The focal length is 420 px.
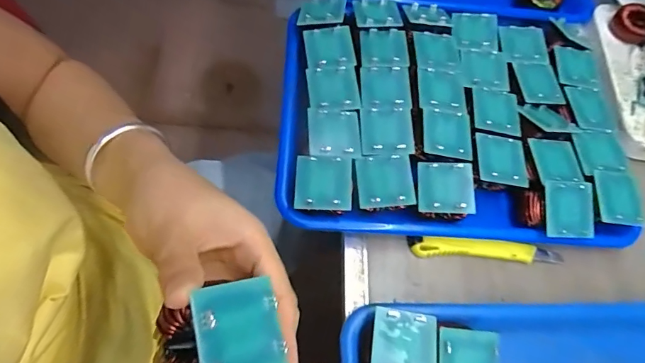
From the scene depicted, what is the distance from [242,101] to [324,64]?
114.8cm

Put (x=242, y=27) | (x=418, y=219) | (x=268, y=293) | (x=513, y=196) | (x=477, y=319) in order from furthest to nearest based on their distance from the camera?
(x=242, y=27) → (x=513, y=196) → (x=418, y=219) → (x=477, y=319) → (x=268, y=293)

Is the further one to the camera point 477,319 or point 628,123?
point 628,123

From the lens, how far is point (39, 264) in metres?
0.248

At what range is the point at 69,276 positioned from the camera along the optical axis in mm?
290

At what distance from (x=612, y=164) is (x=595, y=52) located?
0.134 metres

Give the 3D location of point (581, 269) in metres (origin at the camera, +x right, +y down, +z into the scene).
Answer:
(0.238, 0.081, 0.383)

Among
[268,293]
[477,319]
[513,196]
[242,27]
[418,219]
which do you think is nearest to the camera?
[268,293]

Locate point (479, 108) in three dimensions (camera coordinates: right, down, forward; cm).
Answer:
(14.8, -6.8, 39.2)

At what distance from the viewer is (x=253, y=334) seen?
7.13 inches

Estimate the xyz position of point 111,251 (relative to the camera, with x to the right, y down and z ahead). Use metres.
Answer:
(-0.171, 0.057, 0.339)

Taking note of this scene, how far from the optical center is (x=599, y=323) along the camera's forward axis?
34.8 cm

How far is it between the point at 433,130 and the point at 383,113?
0.154ft

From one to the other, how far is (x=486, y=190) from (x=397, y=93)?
124 millimetres

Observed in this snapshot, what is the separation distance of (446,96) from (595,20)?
26.4 centimetres

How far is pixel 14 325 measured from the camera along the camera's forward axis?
23.3 cm

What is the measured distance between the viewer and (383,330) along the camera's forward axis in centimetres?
29.9

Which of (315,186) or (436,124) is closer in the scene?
(315,186)

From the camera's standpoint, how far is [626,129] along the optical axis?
428 mm

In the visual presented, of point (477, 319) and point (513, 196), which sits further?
point (513, 196)

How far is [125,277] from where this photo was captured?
347 mm

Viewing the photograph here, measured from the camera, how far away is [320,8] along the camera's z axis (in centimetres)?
41.4

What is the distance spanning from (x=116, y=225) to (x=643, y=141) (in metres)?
0.509
